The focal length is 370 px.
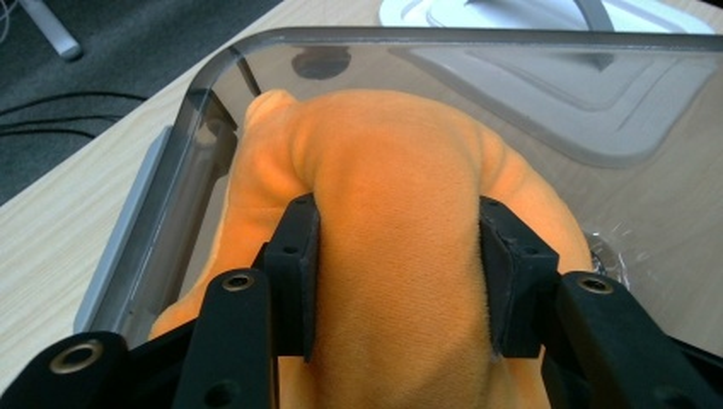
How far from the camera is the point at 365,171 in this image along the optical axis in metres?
0.091

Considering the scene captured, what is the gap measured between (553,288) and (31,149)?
150.6cm

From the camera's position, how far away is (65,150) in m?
1.121

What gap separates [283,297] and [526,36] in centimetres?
12.9

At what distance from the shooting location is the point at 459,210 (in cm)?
8.8

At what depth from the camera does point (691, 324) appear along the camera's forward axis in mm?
207

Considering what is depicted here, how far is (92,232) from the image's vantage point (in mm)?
261

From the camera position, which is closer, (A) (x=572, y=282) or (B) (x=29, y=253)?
(A) (x=572, y=282)

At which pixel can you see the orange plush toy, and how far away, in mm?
(393,212), 87 mm

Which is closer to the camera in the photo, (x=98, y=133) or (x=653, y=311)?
(x=653, y=311)

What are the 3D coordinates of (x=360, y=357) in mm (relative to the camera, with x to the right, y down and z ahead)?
(0, 33, 80)

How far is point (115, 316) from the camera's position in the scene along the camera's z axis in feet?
0.312

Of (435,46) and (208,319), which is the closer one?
(208,319)

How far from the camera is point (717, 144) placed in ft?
0.841

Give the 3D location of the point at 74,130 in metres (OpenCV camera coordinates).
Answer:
(-0.902, -0.234, 1.152)

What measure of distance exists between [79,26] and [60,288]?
5.221ft

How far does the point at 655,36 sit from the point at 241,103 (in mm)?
158

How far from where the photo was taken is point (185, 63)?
125.0 cm
